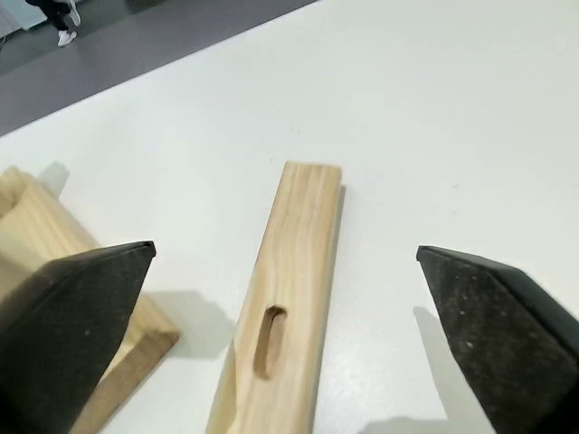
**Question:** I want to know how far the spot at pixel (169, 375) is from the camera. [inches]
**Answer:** Approximately 5.2 inches.

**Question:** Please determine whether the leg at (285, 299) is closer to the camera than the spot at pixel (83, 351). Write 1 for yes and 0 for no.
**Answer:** 0

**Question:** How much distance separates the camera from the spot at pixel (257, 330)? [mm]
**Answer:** Approximately 116 millimetres.

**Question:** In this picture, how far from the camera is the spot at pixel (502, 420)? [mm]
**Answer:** Approximately 60 millimetres.

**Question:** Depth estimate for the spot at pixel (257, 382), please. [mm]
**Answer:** Approximately 106 millimetres.

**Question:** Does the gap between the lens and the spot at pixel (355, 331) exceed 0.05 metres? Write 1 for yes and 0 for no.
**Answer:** 1

